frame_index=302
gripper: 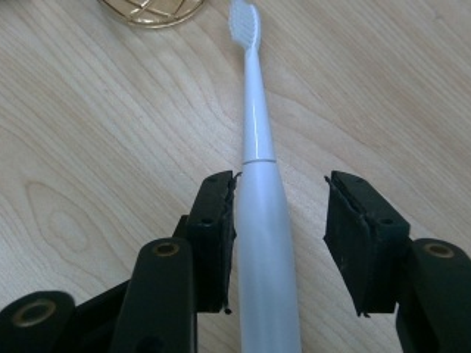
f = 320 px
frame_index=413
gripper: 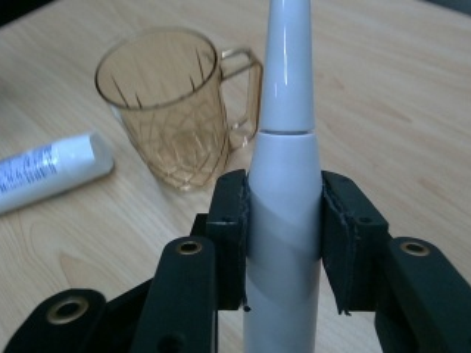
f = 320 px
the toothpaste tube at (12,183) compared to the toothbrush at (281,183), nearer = the toothbrush
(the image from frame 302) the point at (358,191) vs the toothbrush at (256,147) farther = the toothbrush at (256,147)
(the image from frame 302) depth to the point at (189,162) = 6.3 inches
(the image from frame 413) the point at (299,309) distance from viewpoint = 3.7 inches
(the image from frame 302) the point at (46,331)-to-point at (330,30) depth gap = 4.4 inches
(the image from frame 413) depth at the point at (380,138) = 10.7 inches
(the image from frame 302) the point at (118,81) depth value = 6.6 inches
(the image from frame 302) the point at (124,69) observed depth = 6.6 inches
